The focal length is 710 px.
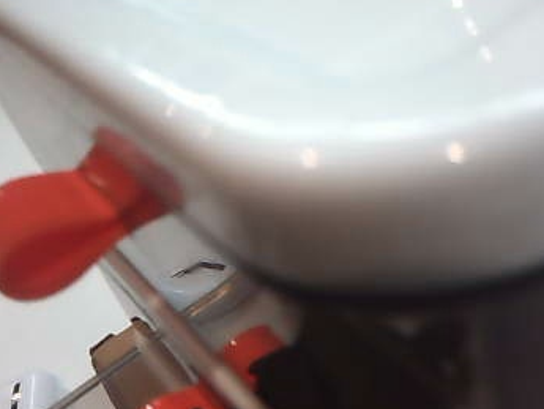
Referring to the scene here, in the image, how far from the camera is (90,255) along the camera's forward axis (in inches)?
3.67

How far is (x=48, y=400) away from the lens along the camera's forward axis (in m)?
0.364

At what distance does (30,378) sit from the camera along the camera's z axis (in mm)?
374

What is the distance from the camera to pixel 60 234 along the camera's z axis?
0.090 meters
